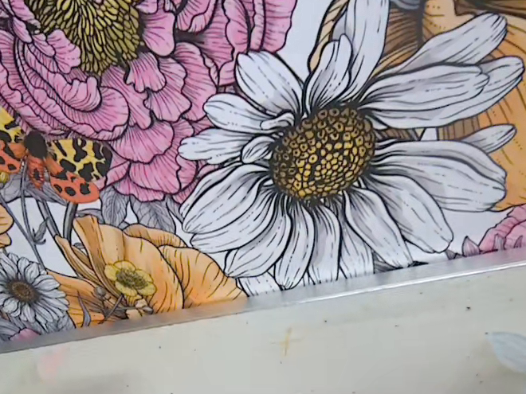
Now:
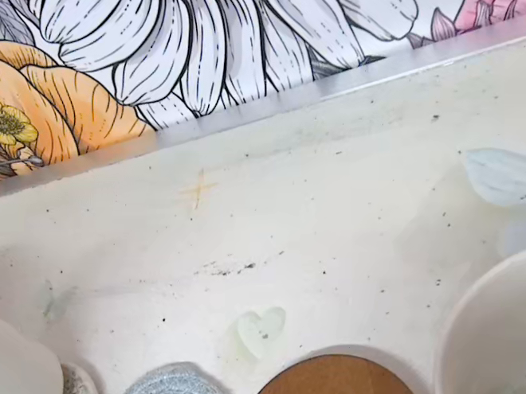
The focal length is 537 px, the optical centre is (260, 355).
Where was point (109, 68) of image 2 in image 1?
[224, 252]
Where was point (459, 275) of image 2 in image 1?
out of view
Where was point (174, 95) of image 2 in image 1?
[268, 273]
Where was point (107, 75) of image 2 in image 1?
[222, 256]
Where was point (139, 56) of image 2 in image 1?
[248, 246]
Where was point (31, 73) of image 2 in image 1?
[165, 250]
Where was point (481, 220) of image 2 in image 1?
[504, 381]
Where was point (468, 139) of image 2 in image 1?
[492, 325]
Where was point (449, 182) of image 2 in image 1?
[479, 353]
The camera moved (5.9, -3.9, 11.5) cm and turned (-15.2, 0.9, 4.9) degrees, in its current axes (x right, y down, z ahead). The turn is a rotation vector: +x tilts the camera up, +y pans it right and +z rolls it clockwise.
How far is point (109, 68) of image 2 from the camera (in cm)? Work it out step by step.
Match in image 1: (224, 252)
Lens distortion: small, but non-square pixels can throw off triangulation
Depth ≈ 44.1 cm
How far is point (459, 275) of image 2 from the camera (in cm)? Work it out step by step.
Match in image 1: out of view, so can't triangulate
Depth ≈ 29.4 cm
